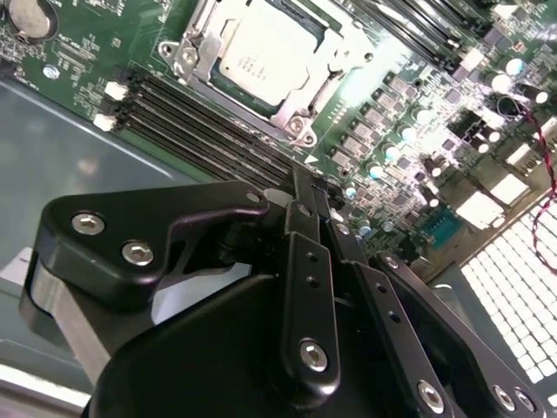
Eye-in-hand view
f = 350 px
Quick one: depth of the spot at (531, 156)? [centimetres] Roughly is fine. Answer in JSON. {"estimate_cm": 19}
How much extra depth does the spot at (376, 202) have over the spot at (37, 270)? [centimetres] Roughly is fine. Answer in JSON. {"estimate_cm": 16}
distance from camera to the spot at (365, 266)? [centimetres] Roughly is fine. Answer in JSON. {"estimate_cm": 10}
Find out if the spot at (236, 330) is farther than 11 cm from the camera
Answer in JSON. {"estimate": false}
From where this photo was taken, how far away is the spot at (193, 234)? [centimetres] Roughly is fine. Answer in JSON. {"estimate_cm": 9}
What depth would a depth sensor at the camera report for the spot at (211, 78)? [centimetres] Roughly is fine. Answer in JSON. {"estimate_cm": 19}
